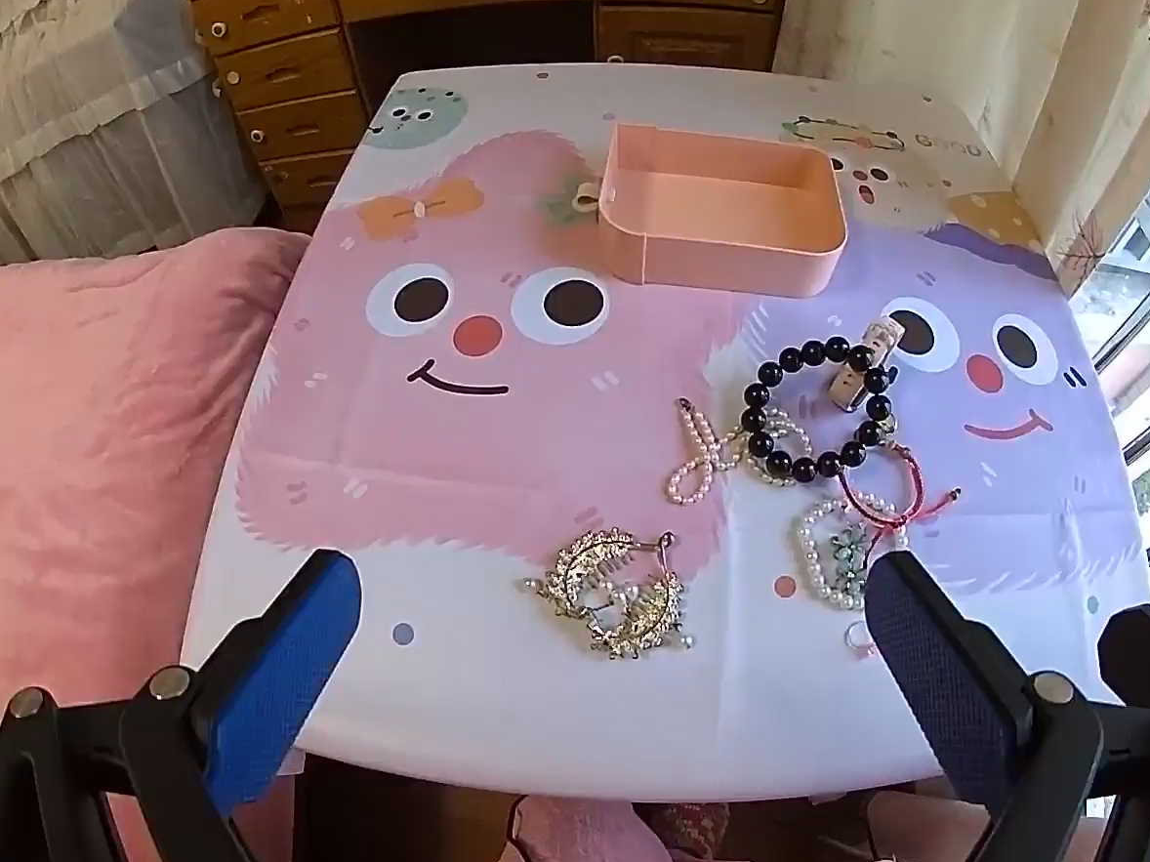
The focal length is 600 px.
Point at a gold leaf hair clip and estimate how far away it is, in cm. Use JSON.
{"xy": [615, 596], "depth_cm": 31.5}
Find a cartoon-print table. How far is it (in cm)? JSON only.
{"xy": [434, 468], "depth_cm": 35.8}
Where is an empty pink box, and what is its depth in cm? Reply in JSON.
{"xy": [722, 209], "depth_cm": 46.7}
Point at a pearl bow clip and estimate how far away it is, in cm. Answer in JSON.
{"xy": [703, 455], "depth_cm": 35.5}
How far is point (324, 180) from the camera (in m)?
1.288
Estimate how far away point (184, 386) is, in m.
0.554
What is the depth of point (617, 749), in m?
0.272
